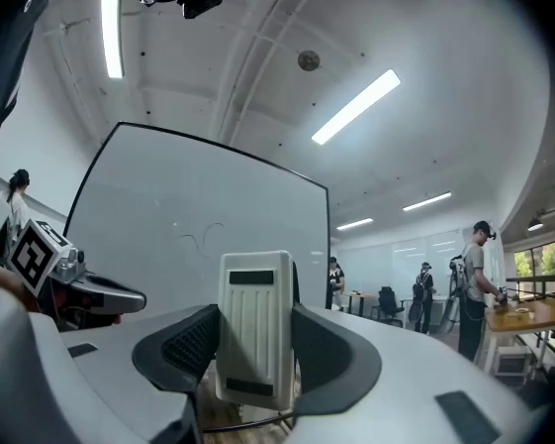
From where this photo was taken, how far away is the surface at (369, 208)?

about 4.954 meters

Work out how far the cream ribbed eraser at (257, 327) is from the camera's viewpoint.

about 0.091 meters

Say which is nearer to the lens: the surface at (378, 218) or the surface at (280, 184).

the surface at (280, 184)

The surface at (280, 184) and the cream ribbed eraser at (257, 327): distance?

about 0.744 meters

How far away does the surface at (265, 311) sit from the point where this was shot?

about 0.094 meters

What is the direct line distance between the surface at (369, 208) and the surface at (378, 218)?

about 0.465 meters

